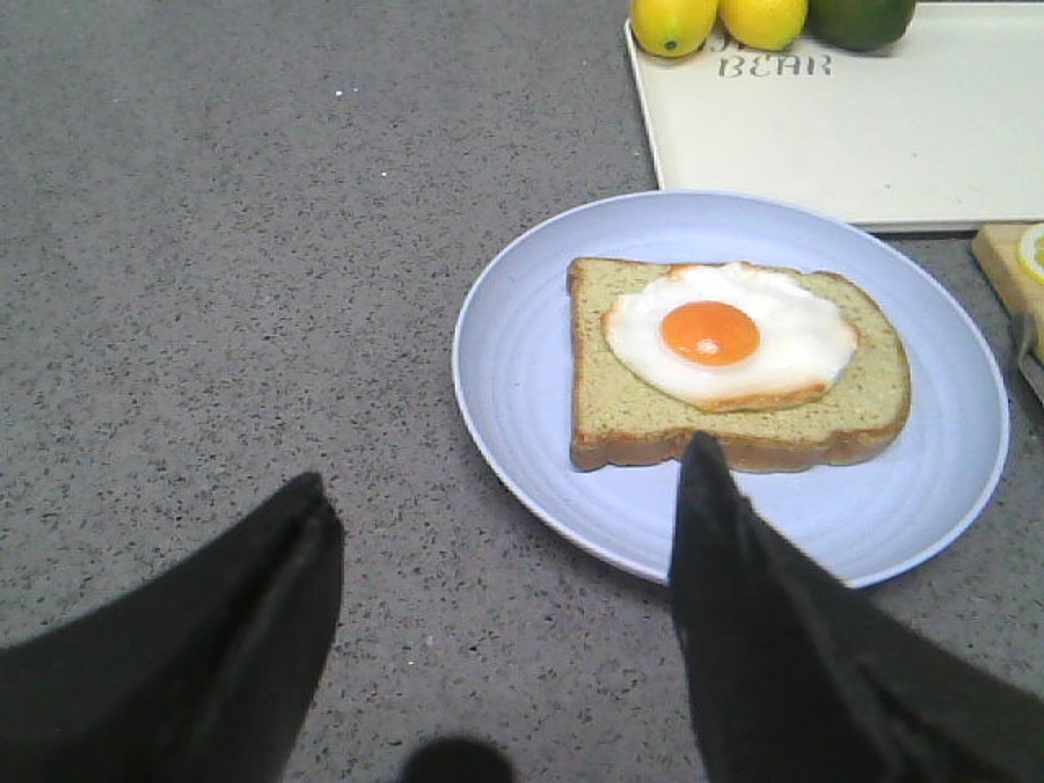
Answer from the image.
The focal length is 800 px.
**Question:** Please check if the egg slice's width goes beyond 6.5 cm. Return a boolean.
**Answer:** true

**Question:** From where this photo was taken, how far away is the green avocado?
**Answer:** 55 cm

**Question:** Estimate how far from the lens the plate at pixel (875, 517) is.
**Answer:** 32 cm

